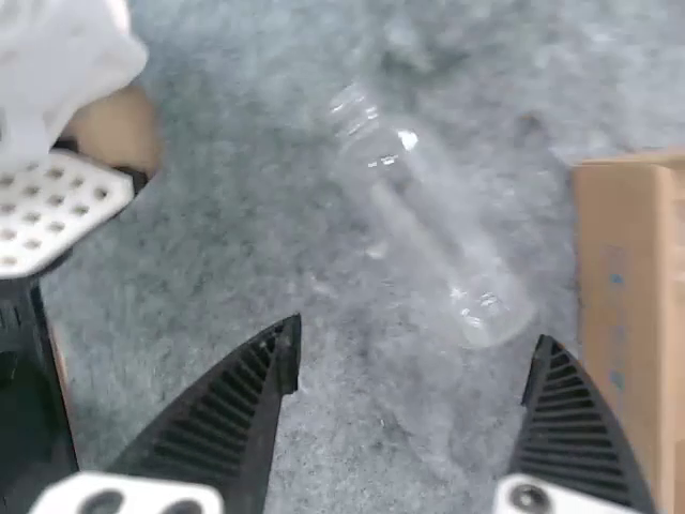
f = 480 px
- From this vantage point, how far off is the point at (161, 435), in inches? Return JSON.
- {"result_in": 3.4}
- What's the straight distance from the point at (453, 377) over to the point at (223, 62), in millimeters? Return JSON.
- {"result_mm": 172}
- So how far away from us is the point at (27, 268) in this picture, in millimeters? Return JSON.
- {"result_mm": 185}
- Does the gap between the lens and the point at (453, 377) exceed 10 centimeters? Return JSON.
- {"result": true}
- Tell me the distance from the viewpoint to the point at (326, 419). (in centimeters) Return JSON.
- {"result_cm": 22.2}
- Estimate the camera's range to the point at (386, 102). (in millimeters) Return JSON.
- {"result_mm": 210}
